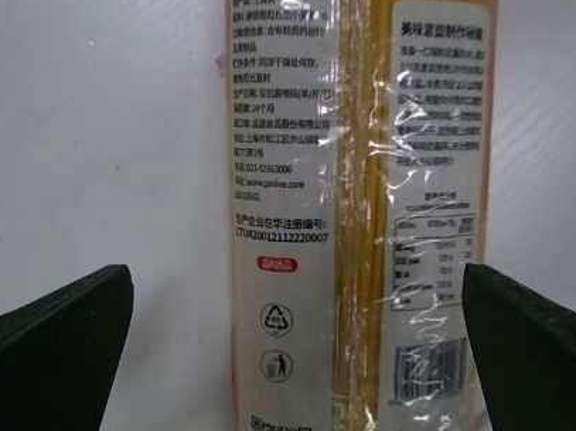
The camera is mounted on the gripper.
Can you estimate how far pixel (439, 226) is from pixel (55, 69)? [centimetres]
12.9
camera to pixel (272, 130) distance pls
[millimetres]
159
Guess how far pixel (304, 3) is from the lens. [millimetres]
152
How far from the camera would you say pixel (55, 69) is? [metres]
0.178
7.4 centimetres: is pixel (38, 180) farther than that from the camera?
Yes.
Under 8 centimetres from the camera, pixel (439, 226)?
No.
